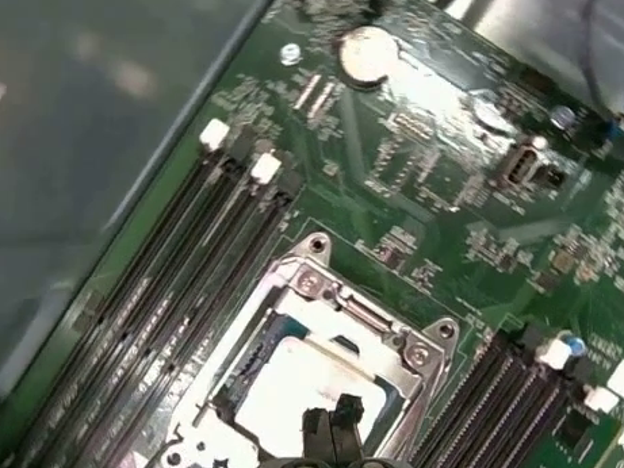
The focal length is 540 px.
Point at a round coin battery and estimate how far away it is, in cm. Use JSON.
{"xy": [363, 54], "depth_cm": 19.1}
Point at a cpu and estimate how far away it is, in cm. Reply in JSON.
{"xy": [295, 382], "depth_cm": 18.9}
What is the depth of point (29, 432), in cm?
19.6
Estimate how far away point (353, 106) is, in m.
0.20
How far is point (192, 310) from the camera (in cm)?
19.6
